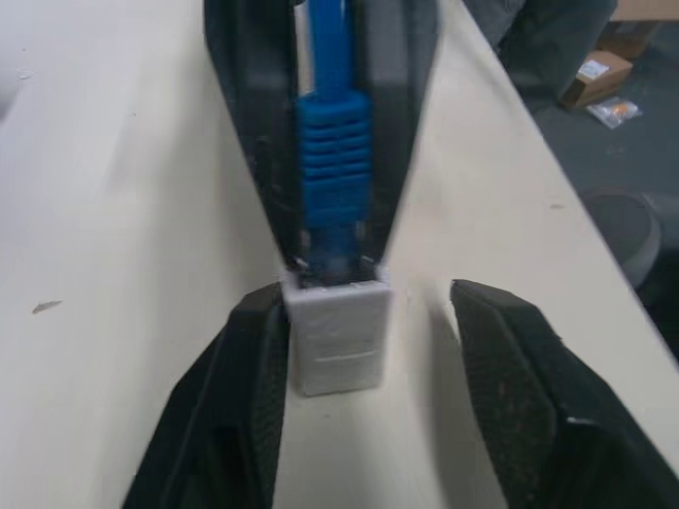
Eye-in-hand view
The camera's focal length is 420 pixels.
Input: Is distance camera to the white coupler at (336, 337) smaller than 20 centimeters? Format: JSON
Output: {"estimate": true}
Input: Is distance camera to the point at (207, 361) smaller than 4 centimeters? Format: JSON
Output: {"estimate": false}
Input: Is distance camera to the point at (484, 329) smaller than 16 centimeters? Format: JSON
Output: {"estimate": true}
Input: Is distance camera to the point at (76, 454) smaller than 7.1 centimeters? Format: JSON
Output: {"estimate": false}
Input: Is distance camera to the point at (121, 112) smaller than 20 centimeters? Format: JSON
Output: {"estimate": true}
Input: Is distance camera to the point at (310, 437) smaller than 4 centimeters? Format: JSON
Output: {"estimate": false}
